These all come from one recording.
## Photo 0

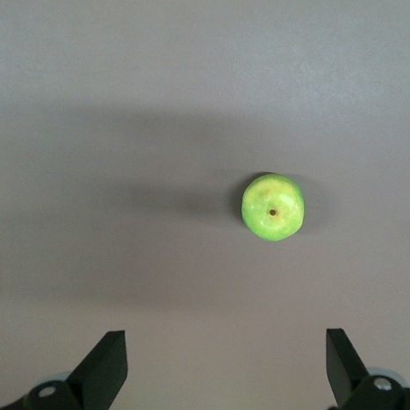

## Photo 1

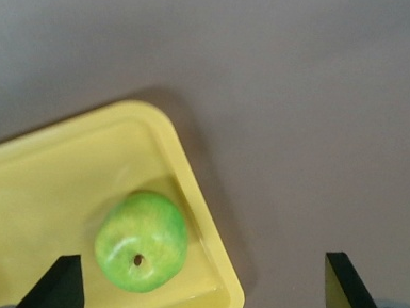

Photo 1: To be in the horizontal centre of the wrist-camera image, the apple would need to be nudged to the right.
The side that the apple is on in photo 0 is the right.
